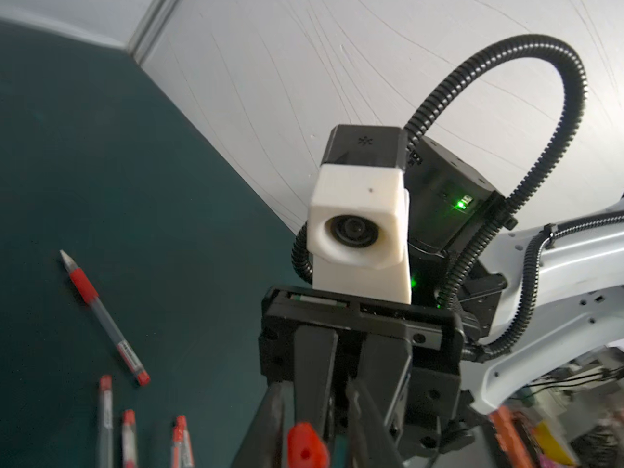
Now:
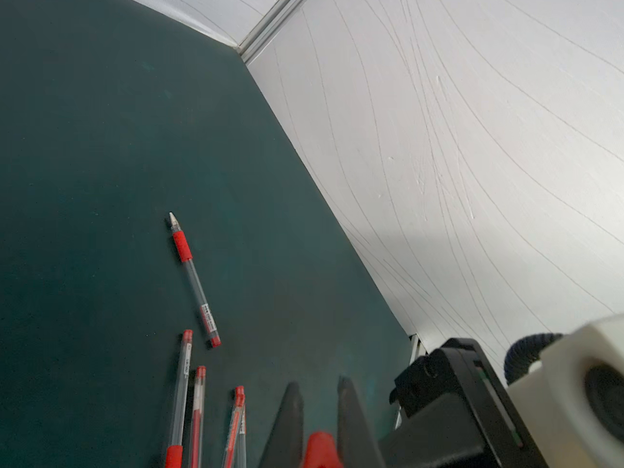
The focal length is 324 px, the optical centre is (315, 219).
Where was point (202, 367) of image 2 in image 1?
[129, 411]
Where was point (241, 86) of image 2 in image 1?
[137, 89]
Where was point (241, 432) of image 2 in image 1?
[187, 466]
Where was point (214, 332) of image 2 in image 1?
[139, 369]
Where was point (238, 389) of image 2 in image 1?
[178, 420]
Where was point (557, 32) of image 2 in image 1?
out of view
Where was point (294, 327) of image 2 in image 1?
[237, 333]
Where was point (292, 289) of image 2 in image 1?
[230, 294]
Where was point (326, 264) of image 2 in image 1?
[265, 258]
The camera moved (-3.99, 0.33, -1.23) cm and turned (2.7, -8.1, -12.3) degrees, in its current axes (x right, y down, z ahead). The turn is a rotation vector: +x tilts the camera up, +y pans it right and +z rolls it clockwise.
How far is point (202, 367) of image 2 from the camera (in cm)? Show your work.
Match in image 1: (129, 411)
Lens distortion: small, but non-square pixels can throw off triangulation
Depth ≈ 28.2 cm
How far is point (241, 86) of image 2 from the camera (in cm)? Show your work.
Match in image 1: (137, 89)
Lens distortion: small, but non-square pixels can throw off triangulation
Depth ≈ 65.4 cm
